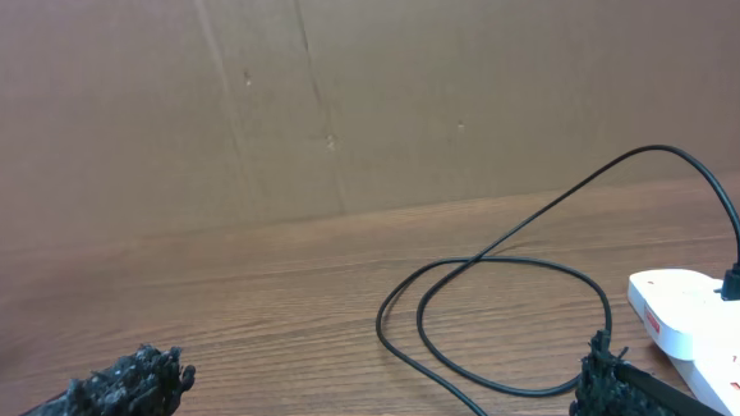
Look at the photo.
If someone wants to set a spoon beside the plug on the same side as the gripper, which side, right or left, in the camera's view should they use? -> left
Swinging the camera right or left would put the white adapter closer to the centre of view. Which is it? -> right
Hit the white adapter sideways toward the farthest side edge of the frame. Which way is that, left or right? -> left
